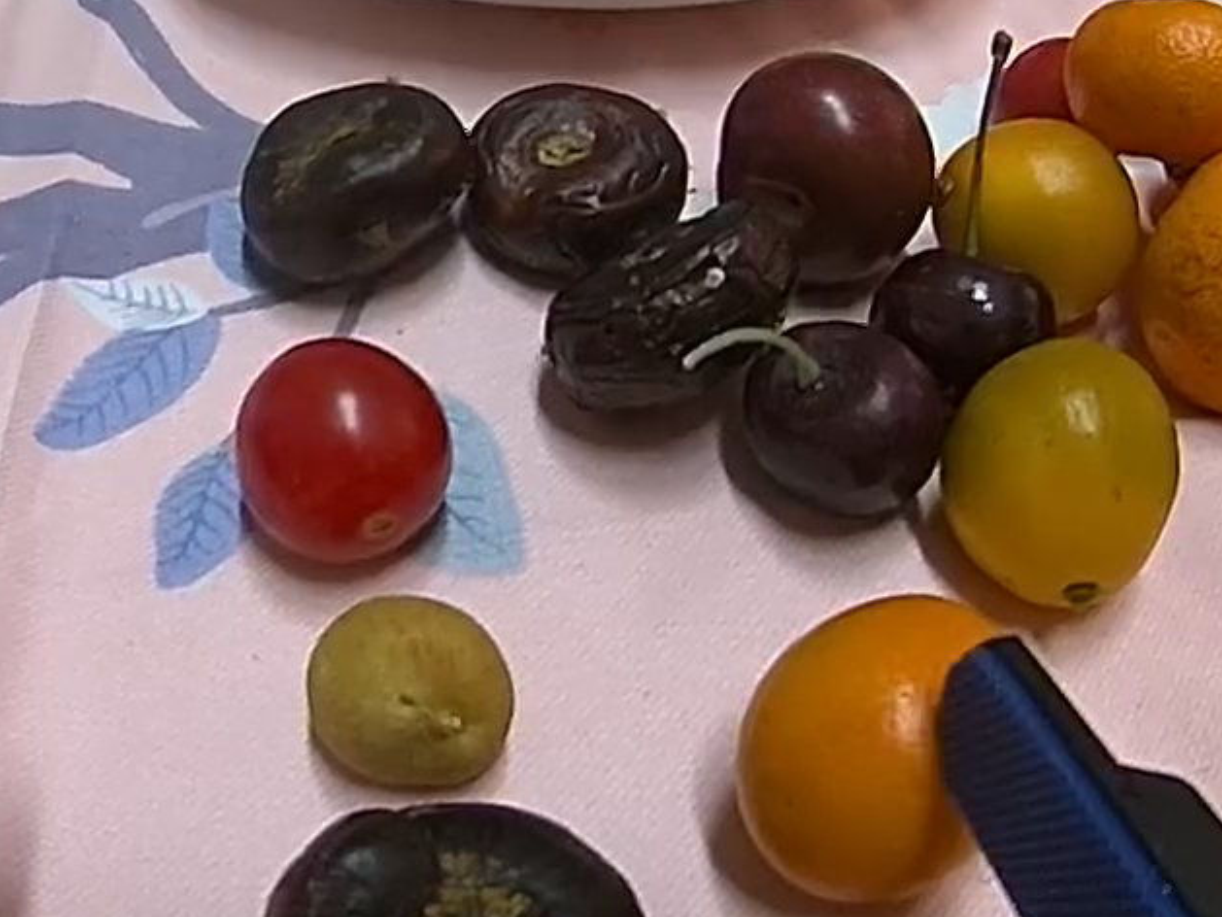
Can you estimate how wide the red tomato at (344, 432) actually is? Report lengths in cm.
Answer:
2.9
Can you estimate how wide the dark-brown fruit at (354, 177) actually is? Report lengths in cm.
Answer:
4.1
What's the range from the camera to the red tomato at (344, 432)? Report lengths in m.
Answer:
0.159
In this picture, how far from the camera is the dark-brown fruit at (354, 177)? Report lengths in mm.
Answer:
198
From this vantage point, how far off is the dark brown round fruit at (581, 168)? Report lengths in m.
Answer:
0.206
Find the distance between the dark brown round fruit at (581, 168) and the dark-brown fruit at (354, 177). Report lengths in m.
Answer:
0.040
